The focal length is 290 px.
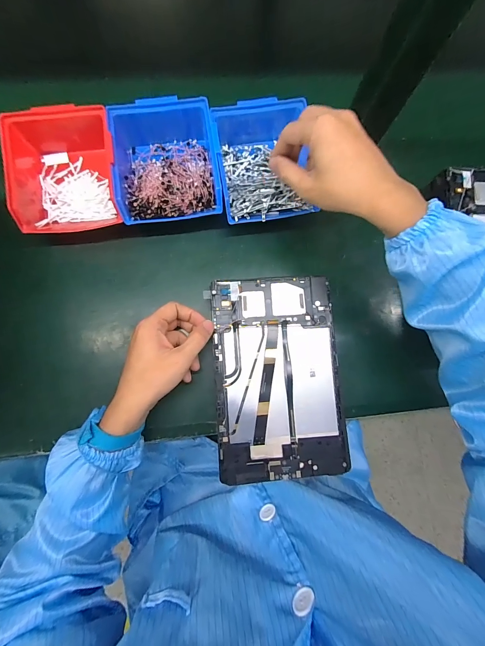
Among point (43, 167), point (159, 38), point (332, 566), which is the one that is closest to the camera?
point (332, 566)

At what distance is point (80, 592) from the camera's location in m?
0.298

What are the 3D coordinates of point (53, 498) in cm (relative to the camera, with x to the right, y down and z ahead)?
(-18.4, 17.0, 28.3)

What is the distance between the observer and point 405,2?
0.252 meters

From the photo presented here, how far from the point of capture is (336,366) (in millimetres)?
364

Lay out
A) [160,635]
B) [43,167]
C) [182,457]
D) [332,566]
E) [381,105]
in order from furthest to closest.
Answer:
1. [182,457]
2. [43,167]
3. [381,105]
4. [332,566]
5. [160,635]

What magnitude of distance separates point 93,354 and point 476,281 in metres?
0.416

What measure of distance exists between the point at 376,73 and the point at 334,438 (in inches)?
16.06

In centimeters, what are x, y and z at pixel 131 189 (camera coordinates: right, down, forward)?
(-14.0, -16.8, 36.6)

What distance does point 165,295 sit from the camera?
387mm

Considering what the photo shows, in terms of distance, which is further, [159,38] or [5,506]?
[159,38]

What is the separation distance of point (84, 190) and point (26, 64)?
66.2cm

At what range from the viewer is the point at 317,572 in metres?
0.254

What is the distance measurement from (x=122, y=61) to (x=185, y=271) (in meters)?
0.921

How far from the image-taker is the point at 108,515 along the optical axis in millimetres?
303

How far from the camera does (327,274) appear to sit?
39.9cm

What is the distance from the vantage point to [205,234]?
0.399 m

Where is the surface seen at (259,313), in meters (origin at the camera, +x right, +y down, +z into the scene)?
(0.021, -0.011, 0.364)

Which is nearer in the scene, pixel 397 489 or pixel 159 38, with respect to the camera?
pixel 159 38

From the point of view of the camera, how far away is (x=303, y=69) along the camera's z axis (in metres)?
0.888

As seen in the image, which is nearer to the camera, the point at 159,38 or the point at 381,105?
the point at 381,105

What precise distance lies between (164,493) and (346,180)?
20.40 inches

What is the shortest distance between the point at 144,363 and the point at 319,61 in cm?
103.7
